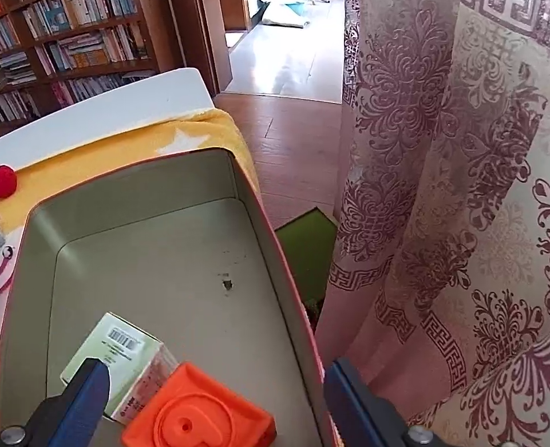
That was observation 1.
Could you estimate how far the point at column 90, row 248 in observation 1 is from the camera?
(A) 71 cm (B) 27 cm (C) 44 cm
B
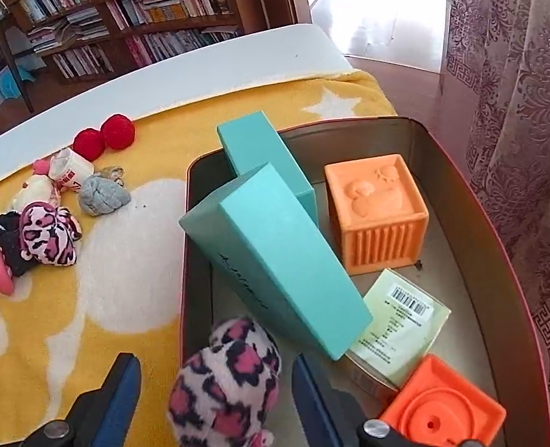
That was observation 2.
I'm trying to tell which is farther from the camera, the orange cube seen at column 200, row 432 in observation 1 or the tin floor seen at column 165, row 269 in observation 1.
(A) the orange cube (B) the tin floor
B
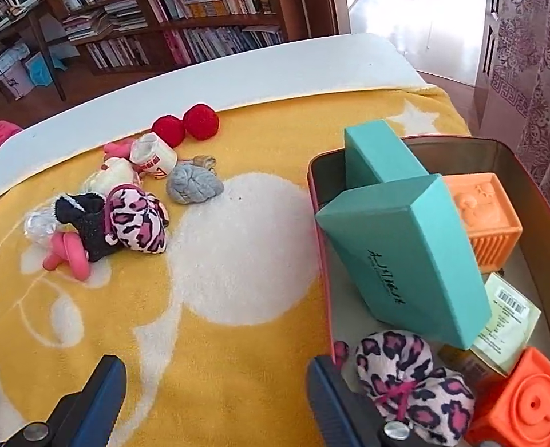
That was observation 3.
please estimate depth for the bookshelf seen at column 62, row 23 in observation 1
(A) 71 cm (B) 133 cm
B
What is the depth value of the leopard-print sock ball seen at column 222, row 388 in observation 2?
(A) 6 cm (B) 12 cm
B
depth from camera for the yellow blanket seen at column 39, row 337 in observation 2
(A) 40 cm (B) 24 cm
B
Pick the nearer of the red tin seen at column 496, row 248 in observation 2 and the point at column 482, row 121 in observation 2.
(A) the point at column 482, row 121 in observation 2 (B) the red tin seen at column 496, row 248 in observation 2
B
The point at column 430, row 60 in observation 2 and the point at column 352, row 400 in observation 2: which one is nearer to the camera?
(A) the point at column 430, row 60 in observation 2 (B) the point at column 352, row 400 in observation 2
B
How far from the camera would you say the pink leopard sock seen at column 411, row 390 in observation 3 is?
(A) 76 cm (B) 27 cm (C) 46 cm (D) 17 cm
D
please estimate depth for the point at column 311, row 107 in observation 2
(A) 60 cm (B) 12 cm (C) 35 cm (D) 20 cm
C
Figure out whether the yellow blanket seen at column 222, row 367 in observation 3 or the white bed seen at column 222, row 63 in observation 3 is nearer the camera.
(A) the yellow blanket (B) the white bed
A
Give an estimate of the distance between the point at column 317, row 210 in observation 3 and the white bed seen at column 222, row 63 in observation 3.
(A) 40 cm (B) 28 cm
A
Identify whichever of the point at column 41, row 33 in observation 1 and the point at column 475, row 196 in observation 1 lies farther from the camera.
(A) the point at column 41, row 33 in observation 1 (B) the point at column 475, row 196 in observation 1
A
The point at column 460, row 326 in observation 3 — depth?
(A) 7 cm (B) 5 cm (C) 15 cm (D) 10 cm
C
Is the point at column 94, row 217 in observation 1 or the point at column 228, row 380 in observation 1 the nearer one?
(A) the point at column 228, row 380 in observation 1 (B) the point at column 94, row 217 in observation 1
A
